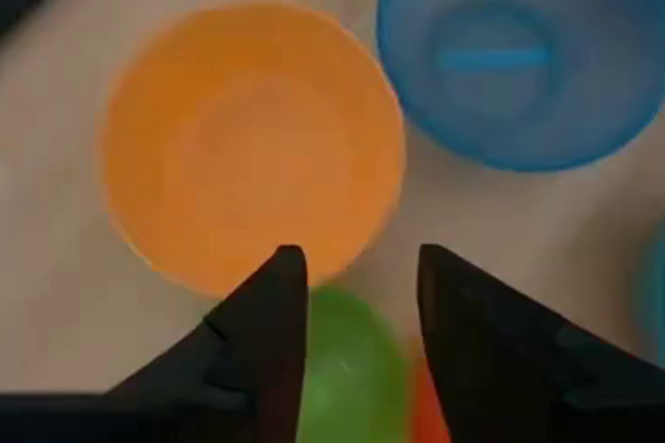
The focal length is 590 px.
the orange bowl located at x=252, y=147 offset from the gripper tips along pointing direction: 26.5 centimetres
the orange bowl located at x=252, y=147 side relative to gripper (left/right): left
